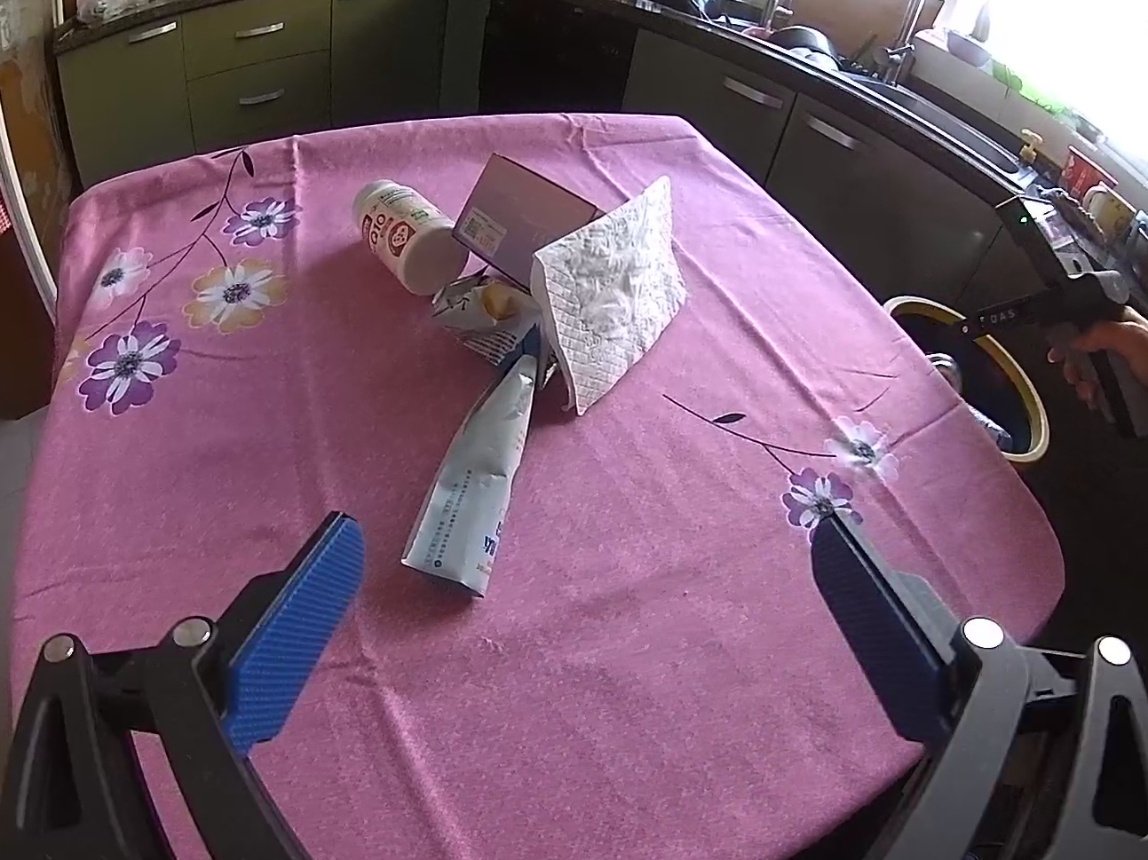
(1) A gripper sweeps horizontally across the image from the left edge to the right edge. Which does it pass first, the tissue or the bottle @ (406, 235)?
a. the tissue
b. the bottle
Solution: b
(2) If the bottle @ (406, 235) slid into the tissue, which way would the tissue get knocked from the camera's view, right or left?
a. right
b. left
Solution: a
(3) If you read the image row by row starting at the bottom edge, which of the pouch or the bottle @ (406, 235) comes up first?
a. the pouch
b. the bottle
Solution: a
